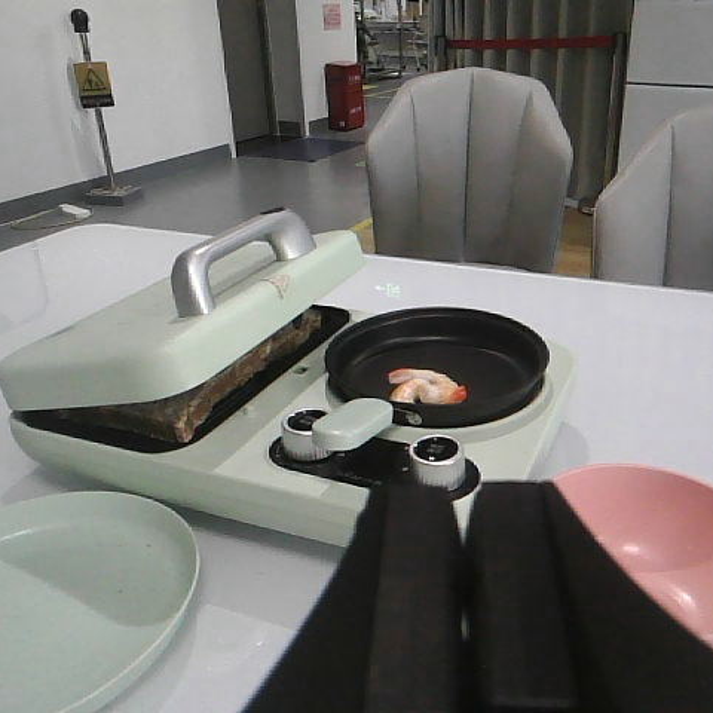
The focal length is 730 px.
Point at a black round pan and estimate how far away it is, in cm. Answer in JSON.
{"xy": [484, 349], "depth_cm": 58.8}
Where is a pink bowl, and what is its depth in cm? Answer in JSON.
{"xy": [685, 541], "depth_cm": 41.7}
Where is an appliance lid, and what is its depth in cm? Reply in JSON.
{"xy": [134, 352], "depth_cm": 42.5}
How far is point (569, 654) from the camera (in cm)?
7.7
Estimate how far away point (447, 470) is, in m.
0.409
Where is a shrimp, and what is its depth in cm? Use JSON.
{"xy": [418, 385], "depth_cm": 50.7}
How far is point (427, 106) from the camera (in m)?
1.755
